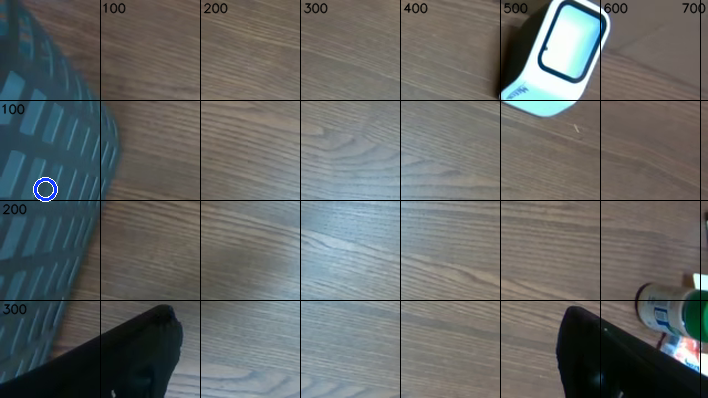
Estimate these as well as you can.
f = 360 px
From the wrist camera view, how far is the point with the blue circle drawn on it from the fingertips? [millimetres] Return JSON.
{"answer_mm": 247}

